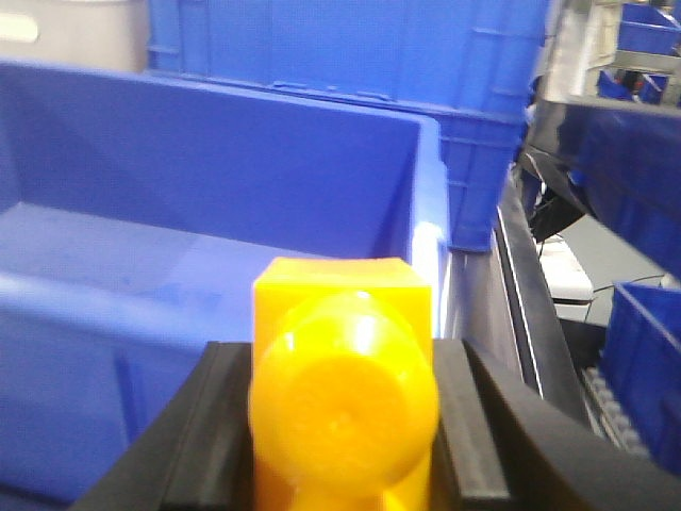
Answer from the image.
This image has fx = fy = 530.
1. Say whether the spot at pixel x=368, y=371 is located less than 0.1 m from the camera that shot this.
yes
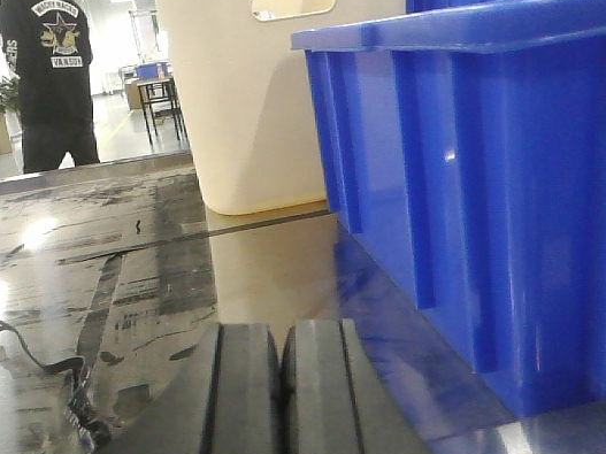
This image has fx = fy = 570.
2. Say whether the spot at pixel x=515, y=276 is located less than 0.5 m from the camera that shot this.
yes
